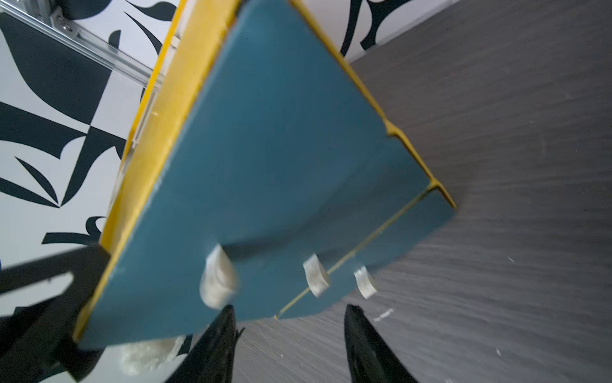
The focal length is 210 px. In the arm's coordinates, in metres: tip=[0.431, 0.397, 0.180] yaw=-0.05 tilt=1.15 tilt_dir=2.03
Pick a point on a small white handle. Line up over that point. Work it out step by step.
Small white handle: at (316, 275)
Spot straight below the gripper: (426, 312)
Gap right in the picture ≈ -0.022 m
Gap up in the picture ≈ 0.020 m
Picture right, in the arm's axes = (cos(yaw), sin(yaw)) = (cos(-0.05), sin(-0.05)) = (0.999, -0.050)
Picture up, in the arm's axes = (-sin(yaw), cos(yaw)) = (0.050, 0.999)
Move = gap right * picture right + gap up * picture up = -0.022 * (0.999, -0.050) + 0.020 * (0.050, 0.999) = (-0.021, 0.021) m
Target = tip + move = (0.431, 0.397) + (-0.021, 0.021) = (0.410, 0.418) m
Distance to move = sqrt((-0.021)^2 + 0.021^2) = 0.030 m
Already lined up (within 0.02 m)? 0.030 >= 0.02, so no
